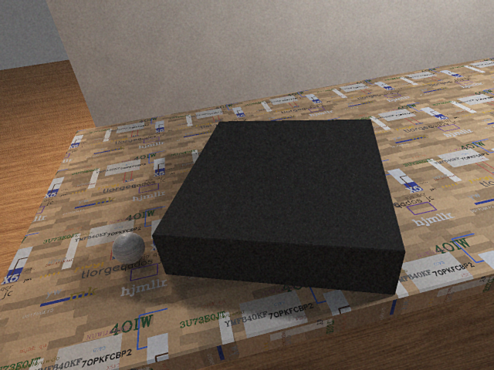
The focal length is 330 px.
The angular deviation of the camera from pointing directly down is 55 degrees.
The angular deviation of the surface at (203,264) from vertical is 0 degrees.
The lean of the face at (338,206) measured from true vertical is 90 degrees.
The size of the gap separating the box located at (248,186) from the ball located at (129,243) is 2.8 cm.
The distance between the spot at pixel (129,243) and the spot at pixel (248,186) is 13.0 cm.
